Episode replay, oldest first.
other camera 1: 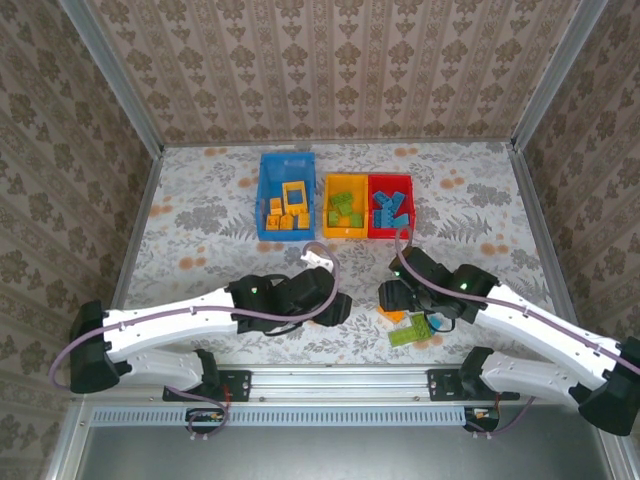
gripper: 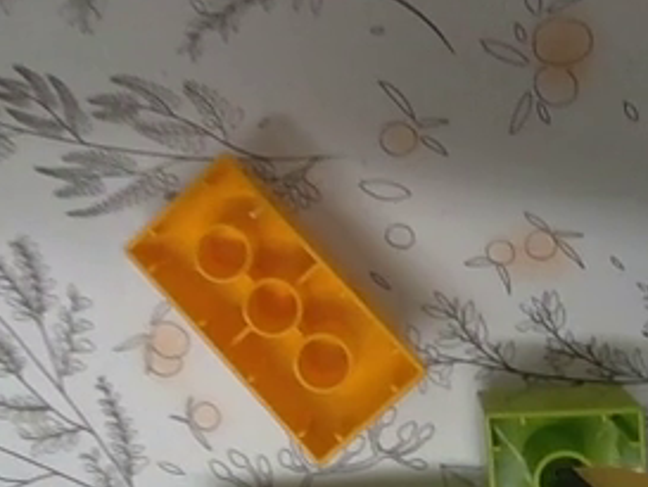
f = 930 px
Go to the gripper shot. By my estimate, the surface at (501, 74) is 21.6 cm from the camera.
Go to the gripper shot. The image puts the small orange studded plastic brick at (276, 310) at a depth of 20.6 cm.
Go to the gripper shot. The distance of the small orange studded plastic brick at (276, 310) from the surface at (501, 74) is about 7.5 cm.
